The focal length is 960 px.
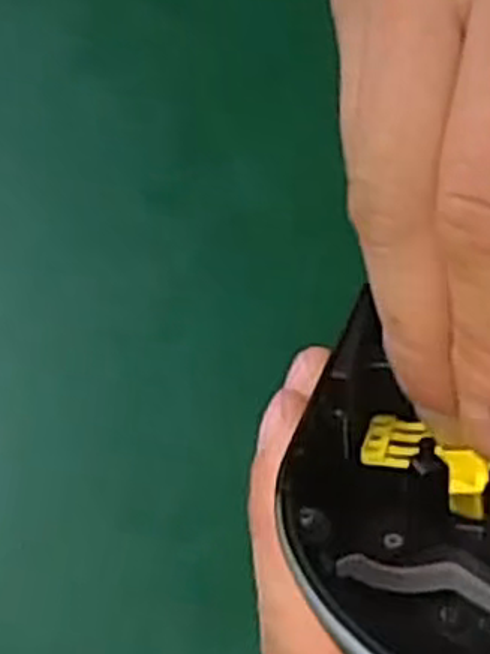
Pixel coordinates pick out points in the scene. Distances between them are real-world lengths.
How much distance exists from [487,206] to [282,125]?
0.207 metres

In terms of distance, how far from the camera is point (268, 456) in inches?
7.75

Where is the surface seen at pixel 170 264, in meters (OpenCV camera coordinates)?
(-0.025, -0.021, 0.324)

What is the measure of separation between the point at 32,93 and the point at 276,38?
97 millimetres

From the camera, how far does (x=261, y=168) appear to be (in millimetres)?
342

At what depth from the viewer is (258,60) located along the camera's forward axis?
14.35 inches

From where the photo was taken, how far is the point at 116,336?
31.4cm

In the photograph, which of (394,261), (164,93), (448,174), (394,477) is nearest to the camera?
(448,174)

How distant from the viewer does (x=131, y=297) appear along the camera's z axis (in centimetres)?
32.0

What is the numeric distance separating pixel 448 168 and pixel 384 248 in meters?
0.025

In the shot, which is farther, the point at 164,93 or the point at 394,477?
the point at 164,93

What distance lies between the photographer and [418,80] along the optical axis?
16.4 cm

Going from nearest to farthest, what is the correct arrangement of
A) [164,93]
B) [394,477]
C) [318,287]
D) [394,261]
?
[394,261], [394,477], [318,287], [164,93]

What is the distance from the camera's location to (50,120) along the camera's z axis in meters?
0.355

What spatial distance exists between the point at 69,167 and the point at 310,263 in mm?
97

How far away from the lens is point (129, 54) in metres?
0.368

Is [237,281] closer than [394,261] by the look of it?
No

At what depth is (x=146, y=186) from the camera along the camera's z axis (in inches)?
13.48

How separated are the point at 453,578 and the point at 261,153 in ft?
0.640

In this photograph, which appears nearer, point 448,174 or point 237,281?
point 448,174

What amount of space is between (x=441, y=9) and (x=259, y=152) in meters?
0.188

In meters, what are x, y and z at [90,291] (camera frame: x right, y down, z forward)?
(-0.052, -0.012, 0.323)

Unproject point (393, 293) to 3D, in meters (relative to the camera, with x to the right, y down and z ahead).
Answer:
(0.028, -0.006, 0.181)
